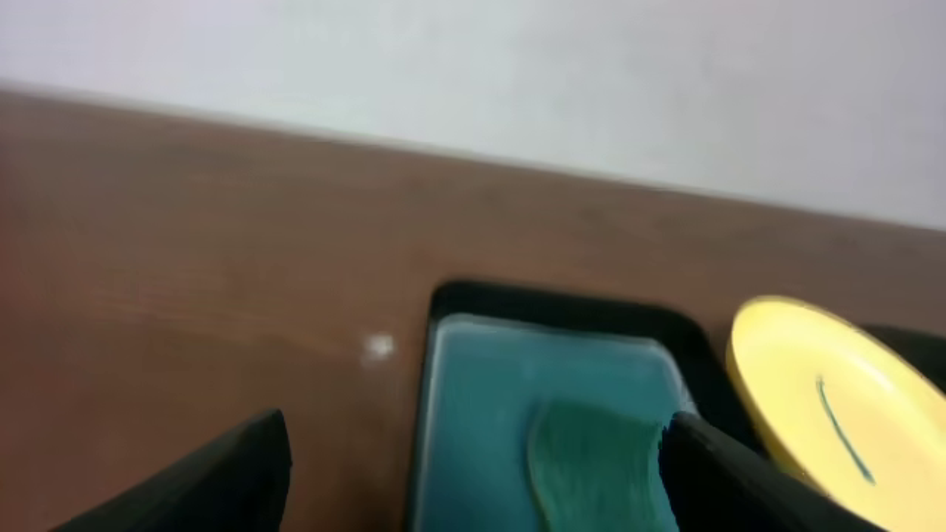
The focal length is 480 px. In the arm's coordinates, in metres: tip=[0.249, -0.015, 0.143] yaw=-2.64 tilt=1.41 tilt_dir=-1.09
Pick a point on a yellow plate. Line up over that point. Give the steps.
Yellow plate: at (846, 408)
Where the gripper would land: below the picture
Gap right in the picture ~ 0.273 m
Gap up in the picture ~ 0.148 m
Picture right, in the arm's axes = (cos(yaw), sin(yaw)) = (cos(-2.64), sin(-2.64)) = (-0.877, -0.481)
Picture up, in the arm's axes = (-sin(yaw), cos(yaw)) = (0.481, -0.877)
Move = gap right * picture right + gap up * picture up = 0.273 * (-0.877, -0.481) + 0.148 * (0.481, -0.877) = (-0.168, -0.261) m
New position = tip + move = (0.249, -0.015) + (-0.168, -0.261) = (0.081, -0.276) m
Length of the move = sqrt((-0.168)**2 + (-0.261)**2) = 0.310 m
Already lined up (within 0.02 m)? 0.310 >= 0.02, so no
